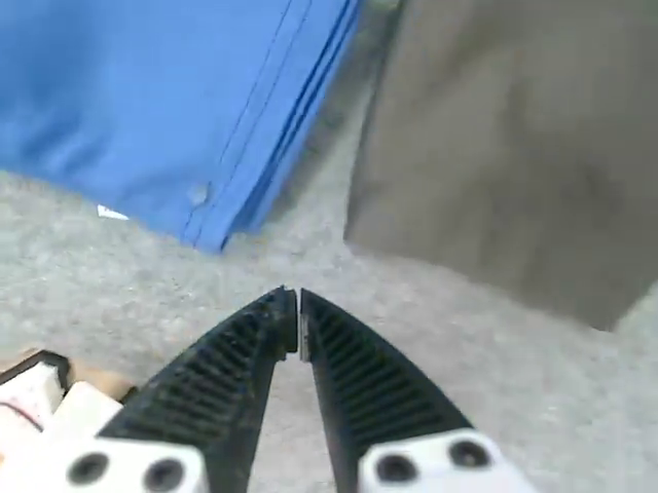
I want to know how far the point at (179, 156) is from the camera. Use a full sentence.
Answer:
Seen from the camera, the point at (179, 156) lies at a depth of 0.200 m.
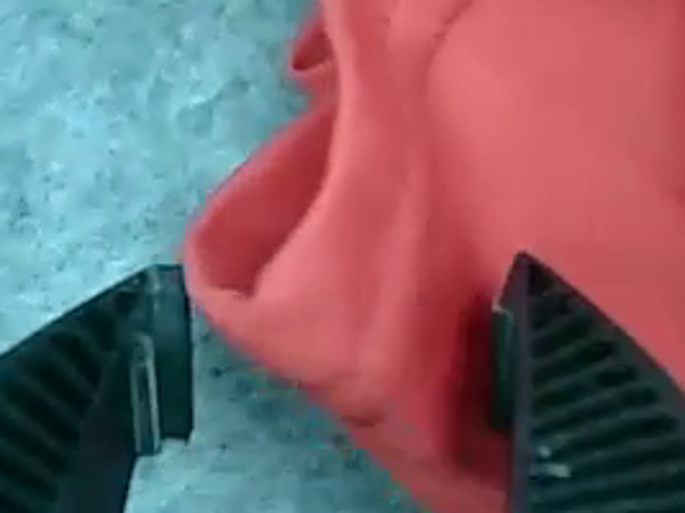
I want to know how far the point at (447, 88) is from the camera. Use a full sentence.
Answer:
Seen from the camera, the point at (447, 88) lies at a depth of 0.129 m.
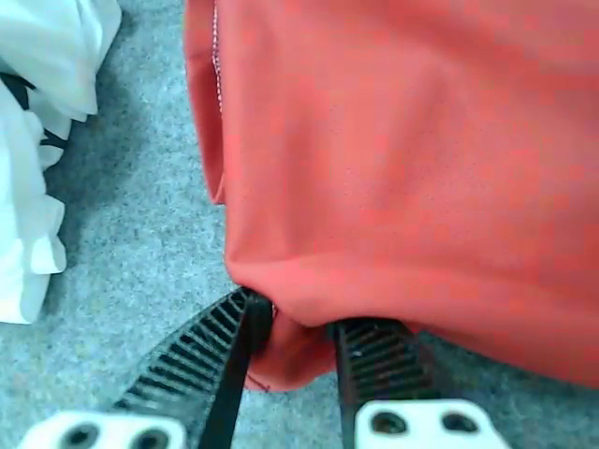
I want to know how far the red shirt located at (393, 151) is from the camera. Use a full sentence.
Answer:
Seen from the camera, the red shirt located at (393, 151) lies at a depth of 0.116 m.
